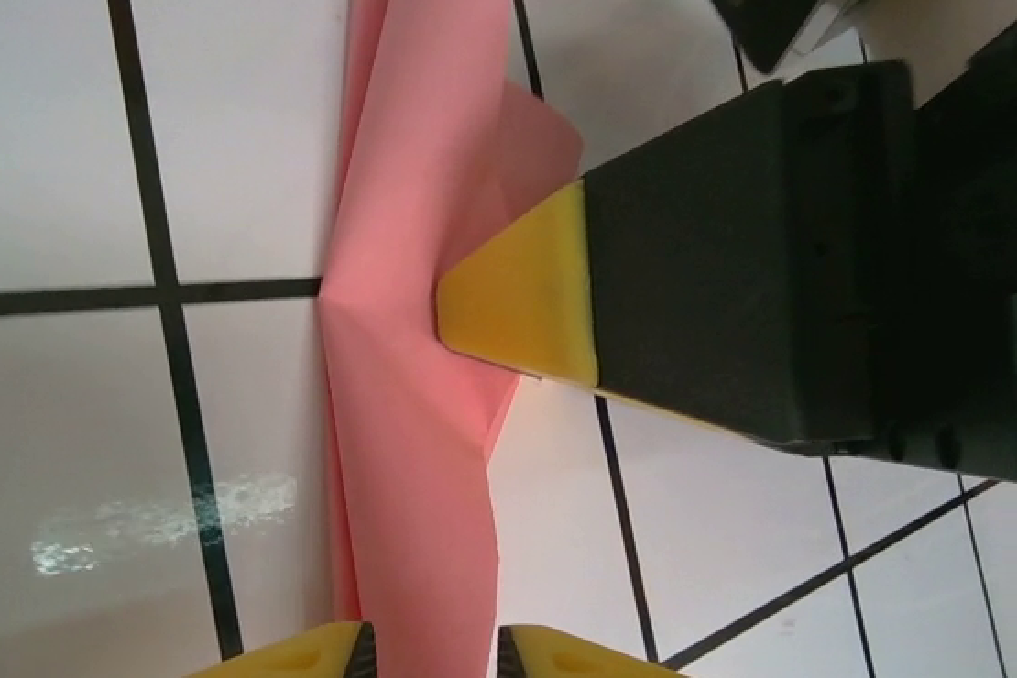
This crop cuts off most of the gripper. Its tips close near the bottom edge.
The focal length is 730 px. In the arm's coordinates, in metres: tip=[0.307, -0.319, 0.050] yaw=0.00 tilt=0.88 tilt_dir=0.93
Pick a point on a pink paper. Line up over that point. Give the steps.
Pink paper: pixel (453, 151)
Spot straight below the gripper: (296, 626)
Gap right in the picture ≈ 0.026 m
Gap up in the picture ≈ 0.095 m
Picture right, in the arm's axes = (cos(yaw), sin(yaw)) = (cos(0.00), sin(0.00)) = (1.000, 0.000)
Picture up, in the arm's axes = (-sin(yaw), cos(yaw)) = (0.000, 1.000)
Move = gap right × picture right + gap up × picture up = 0.026 × (1.000, 0.000) + 0.095 × (0.000, 1.000) = (0.026, 0.095) m
Target = tip + move = (0.307, -0.319) + (0.026, 0.095) = (0.333, -0.224) m
Length of the move = √(0.026² + 0.095²) = 0.098 m
Already lined up (within 0.02 m)? 0.098 ≥ 0.02, so no
